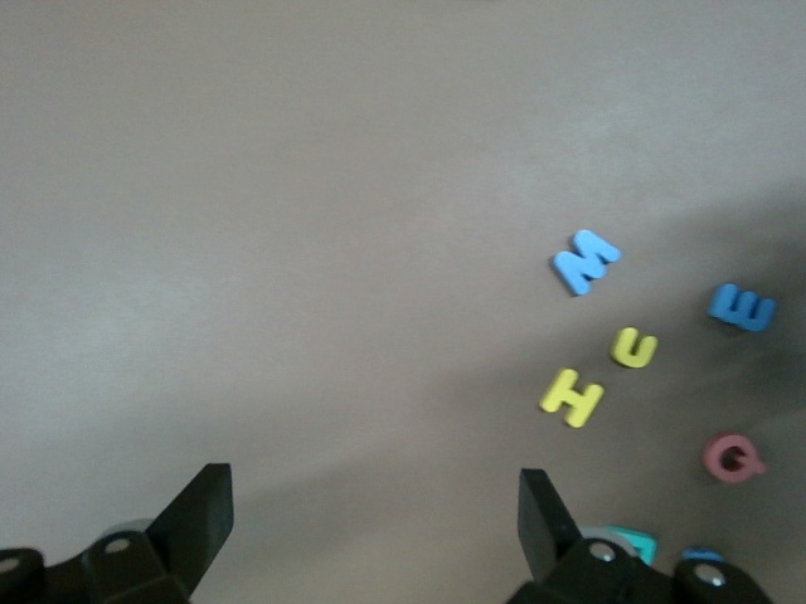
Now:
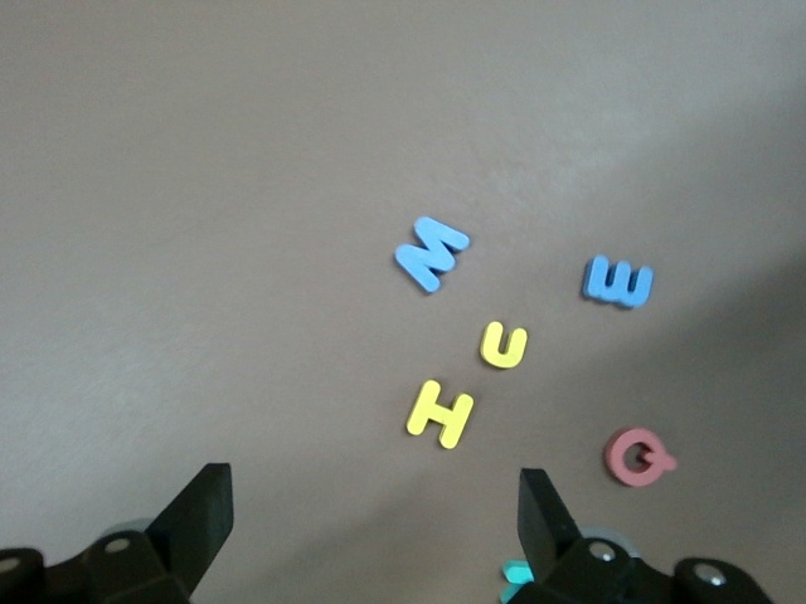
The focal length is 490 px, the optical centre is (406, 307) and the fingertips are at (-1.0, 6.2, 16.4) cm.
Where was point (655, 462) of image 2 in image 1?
[747, 464]
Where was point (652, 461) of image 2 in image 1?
[745, 463]
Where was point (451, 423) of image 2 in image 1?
[580, 407]
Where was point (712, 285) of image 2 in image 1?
out of view
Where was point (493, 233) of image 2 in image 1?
[640, 250]
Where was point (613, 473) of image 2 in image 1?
[708, 469]
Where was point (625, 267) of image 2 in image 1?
[750, 296]
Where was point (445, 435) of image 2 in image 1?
[574, 416]
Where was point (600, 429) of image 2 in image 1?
[704, 430]
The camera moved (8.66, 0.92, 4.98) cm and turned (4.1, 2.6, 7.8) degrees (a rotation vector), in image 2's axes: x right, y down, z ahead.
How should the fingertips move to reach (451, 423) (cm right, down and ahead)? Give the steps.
Same point in image 1: (580, 407)
Lens distortion: small
Without the rotation = (580, 407) rotated by (-4.1, -2.6, -7.8) degrees = (572, 419)
Disparity in x = 572 - 451 = 121 px
Pixels from centre = 572 - 406 = 166 px
Depth = (focal length · move right - pixels from centre · move ahead) / disparity = (490 · 8.66 - 166 · 4.98) / 121 = (4243.4 - 826.68) / 121 = 3416.72 / 121 = 28.2 cm
Right of the camera = (x - centre x) · depth / focal length = (451 - 406) · 28.2 / 490 = 2.6 cm
Down from the camera = (y - centre y) · depth / focal length = (423 - 307) · 28.2 / 490 = 6.7 cm
Offset = (right, down, depth) - fingertips = (2.6, 6.7, 28.2) - (-1.0, 6.2, 16.4) = (3.6, 0.5, 11.8) cm
Would the fingertips close on that exact spot? no
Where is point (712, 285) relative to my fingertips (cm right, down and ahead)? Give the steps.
Same point in image 1: out of view, so can't triangulate
Depth by eye ≈ 29.3 cm
Right of the camera ≈ 18.5 cm
Down from the camera ≈ -1.4 cm
Offset = (right, down, depth) - fingertips = (18.5, -1.4, 29.3) - (-1.0, 6.2, 16.4) = (19.5, -7.6, 12.9) cm
Would the fingertips close on that exact spot? no
